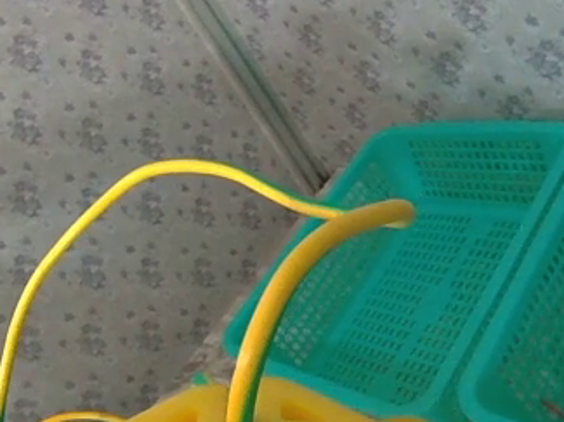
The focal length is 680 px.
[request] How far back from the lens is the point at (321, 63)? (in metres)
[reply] About 0.887 metres.
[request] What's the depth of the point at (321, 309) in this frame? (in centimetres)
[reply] About 78.9 centimetres.
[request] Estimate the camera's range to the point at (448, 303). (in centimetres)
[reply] About 73.4 centimetres.
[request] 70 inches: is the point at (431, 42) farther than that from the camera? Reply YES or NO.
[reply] NO.
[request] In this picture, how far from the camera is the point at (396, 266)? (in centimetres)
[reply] About 81.6 centimetres.
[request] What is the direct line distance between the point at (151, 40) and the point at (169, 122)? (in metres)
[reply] About 0.112 metres.
